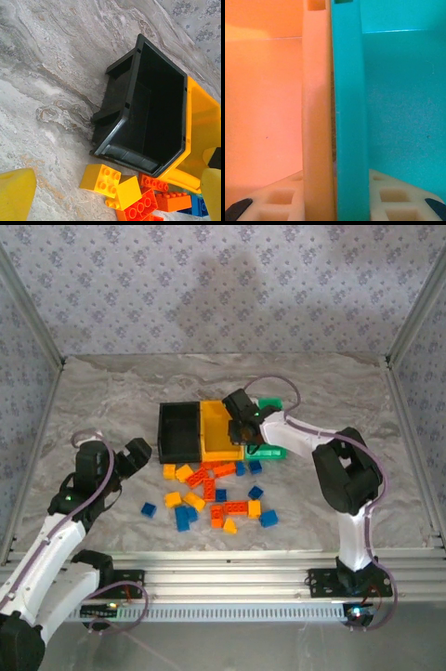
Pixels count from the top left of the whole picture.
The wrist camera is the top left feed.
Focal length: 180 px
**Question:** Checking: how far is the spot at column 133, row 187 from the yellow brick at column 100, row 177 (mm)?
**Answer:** 60

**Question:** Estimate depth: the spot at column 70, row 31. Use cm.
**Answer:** 28.8

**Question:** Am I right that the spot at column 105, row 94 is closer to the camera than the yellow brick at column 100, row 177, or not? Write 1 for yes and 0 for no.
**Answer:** 0

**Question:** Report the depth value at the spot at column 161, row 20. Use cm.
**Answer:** 47.0

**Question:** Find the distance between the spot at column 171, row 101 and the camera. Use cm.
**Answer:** 31.2

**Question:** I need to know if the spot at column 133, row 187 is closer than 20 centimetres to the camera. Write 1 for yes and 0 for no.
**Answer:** 0

